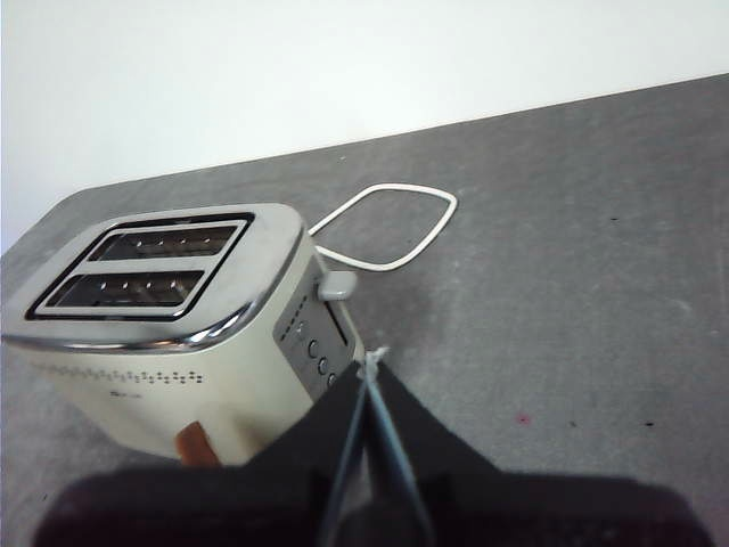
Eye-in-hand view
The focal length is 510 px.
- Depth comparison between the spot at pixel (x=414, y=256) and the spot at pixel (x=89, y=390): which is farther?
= spot at pixel (x=414, y=256)
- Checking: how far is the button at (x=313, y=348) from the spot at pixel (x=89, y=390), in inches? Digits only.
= 7.0
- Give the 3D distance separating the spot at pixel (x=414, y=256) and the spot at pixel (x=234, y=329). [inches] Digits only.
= 12.3
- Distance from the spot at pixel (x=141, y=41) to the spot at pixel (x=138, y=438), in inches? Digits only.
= 26.1
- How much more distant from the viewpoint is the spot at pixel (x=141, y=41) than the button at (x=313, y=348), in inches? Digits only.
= 17.4
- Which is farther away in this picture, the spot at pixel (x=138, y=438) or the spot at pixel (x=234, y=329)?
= spot at pixel (x=138, y=438)
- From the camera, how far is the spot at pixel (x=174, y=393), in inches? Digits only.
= 14.2
